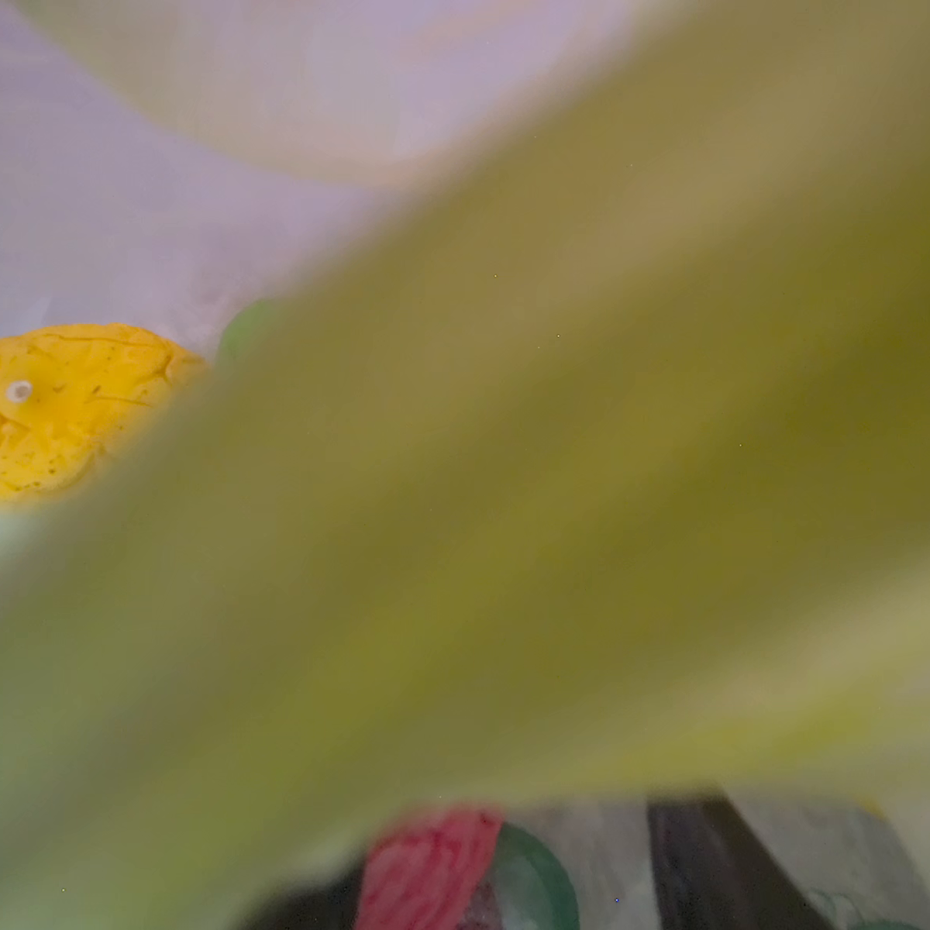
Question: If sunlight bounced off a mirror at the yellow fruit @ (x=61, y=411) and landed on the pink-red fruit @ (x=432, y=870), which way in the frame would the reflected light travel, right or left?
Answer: right

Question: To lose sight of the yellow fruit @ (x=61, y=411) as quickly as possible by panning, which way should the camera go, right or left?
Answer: right

